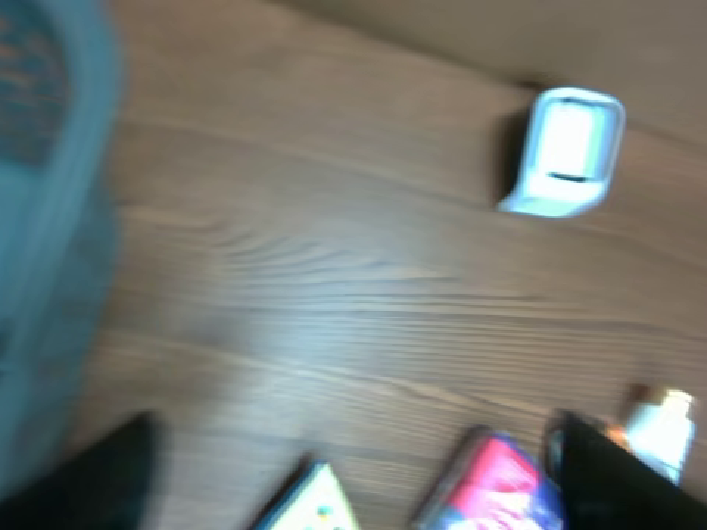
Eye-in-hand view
For the TCP to aim directly at the red-and-blue packet, the required in-plane correction is 13.9 cm right and 31.6 cm down.
Looking through the camera, the red-and-blue packet is about 44.7 cm away.
